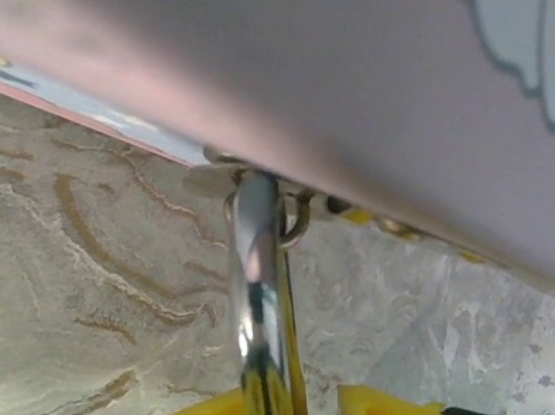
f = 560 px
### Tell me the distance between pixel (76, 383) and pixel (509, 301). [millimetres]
They're about 349 mm apart.

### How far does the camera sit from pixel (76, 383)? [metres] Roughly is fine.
Estimated at 0.11 m.

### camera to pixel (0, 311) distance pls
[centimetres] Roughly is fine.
Its depth is about 10 cm.

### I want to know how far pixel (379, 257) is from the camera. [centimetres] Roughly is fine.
It's roughly 21 cm from the lens.

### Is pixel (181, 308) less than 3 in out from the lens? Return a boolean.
false

